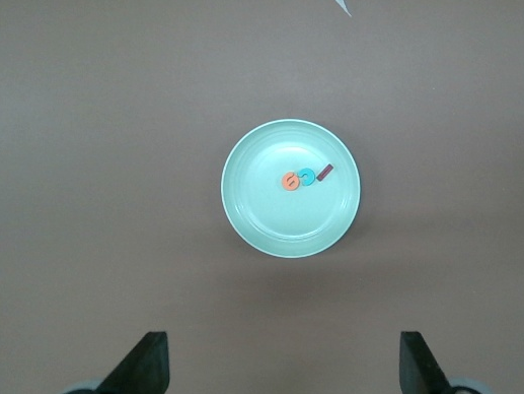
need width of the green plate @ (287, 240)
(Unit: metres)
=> My estimate is 0.198 metres.
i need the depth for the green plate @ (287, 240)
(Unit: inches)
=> It's 22.8 inches away.
